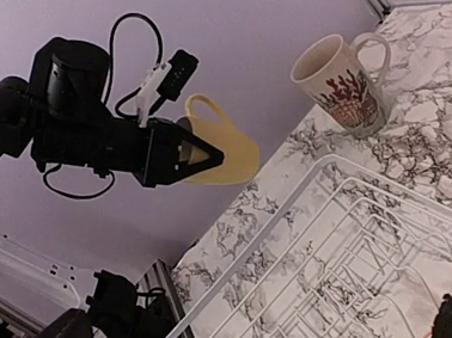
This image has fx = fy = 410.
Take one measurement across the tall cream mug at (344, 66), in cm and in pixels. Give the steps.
Real span ~ 13.6 cm
Endpoints: (318, 41), (386, 105)
Span in the image = sqrt((386 - 318)**2 + (105 - 41)**2) = 93 px
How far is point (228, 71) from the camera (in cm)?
78.7
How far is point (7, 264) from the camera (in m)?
0.472
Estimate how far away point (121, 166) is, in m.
0.410
